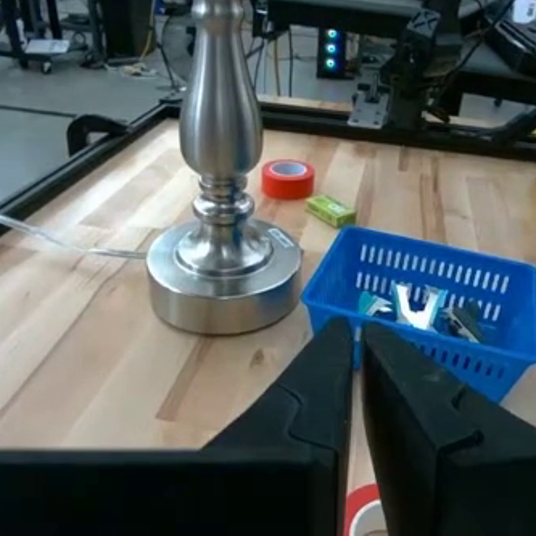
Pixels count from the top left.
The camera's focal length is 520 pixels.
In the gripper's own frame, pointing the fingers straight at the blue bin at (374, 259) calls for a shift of 4.3 cm to the right and 9.9 cm down.
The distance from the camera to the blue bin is 43.0 cm.
